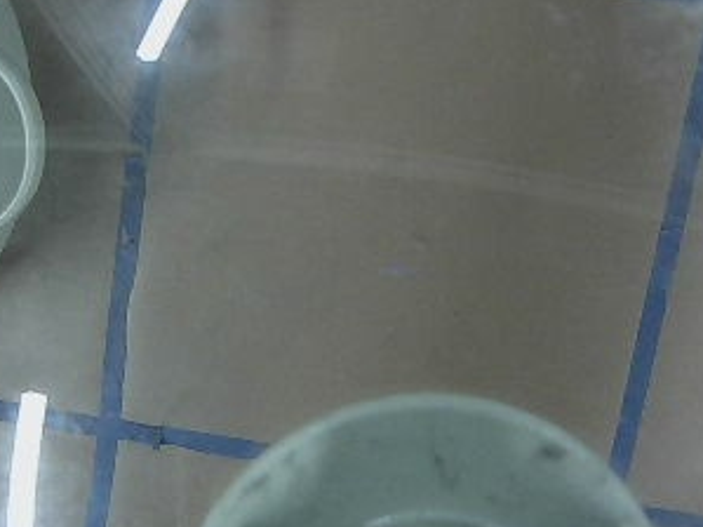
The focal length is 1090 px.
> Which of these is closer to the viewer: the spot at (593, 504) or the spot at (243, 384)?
the spot at (593, 504)
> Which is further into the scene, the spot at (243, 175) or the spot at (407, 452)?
the spot at (243, 175)
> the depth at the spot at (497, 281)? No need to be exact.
19 inches
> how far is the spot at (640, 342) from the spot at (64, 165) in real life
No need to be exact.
11 inches
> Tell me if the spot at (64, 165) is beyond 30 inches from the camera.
no
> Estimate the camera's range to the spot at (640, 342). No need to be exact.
19 inches
